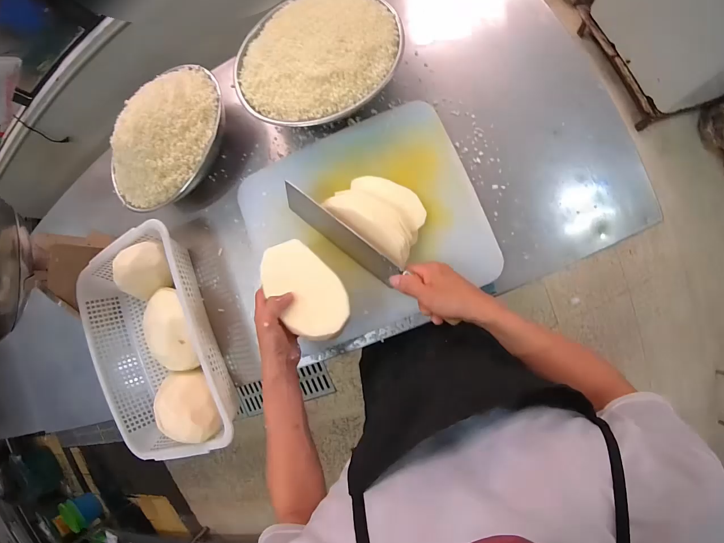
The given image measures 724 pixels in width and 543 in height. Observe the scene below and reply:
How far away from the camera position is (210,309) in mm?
676

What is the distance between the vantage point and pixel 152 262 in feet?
1.956

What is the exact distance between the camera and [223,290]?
0.669 m

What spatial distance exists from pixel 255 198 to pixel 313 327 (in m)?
0.287

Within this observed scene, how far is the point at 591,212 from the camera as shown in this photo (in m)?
0.531

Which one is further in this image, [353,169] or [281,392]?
[353,169]

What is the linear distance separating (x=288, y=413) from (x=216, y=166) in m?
0.518

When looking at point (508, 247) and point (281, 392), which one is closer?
point (281, 392)

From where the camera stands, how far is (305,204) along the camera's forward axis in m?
0.567

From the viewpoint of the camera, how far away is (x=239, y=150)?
667mm

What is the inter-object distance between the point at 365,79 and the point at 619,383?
562 millimetres

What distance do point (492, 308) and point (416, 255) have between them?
0.172 meters

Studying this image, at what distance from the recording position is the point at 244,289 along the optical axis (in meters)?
0.656

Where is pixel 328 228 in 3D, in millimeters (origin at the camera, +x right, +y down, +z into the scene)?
(-56, -70, 569)

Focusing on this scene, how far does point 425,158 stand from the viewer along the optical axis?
21.49 inches

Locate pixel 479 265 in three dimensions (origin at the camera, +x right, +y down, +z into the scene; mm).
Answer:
(187, -10, 538)

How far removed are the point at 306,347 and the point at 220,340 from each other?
20.2 cm

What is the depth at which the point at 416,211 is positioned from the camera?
529mm

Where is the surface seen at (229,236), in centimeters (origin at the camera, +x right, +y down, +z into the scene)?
(-26.8, -7.0, 66.8)

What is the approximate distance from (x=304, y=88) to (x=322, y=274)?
0.972 feet

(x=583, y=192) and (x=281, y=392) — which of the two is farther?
(x=583, y=192)
